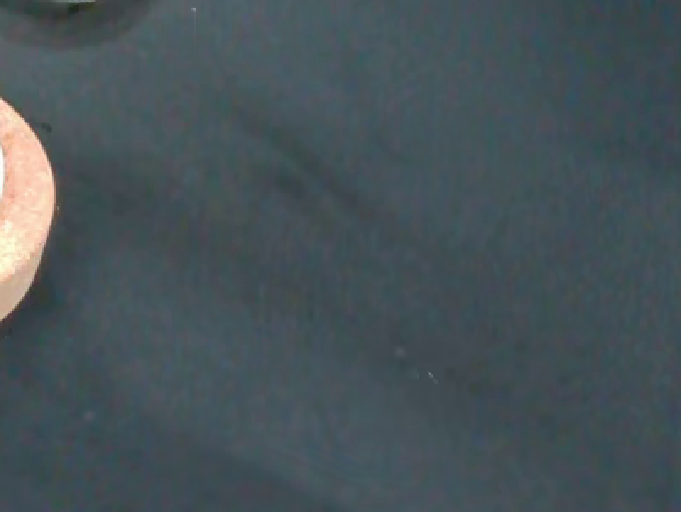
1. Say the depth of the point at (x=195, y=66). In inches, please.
approximately 15.0 inches
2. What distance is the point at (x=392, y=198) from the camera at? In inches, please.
approximately 15.2 inches
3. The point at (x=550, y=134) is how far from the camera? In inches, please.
approximately 17.3 inches
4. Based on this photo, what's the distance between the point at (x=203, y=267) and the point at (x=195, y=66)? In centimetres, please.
approximately 8.3 centimetres
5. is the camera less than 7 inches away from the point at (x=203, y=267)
no
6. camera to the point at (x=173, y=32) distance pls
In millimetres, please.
approximately 384 millimetres
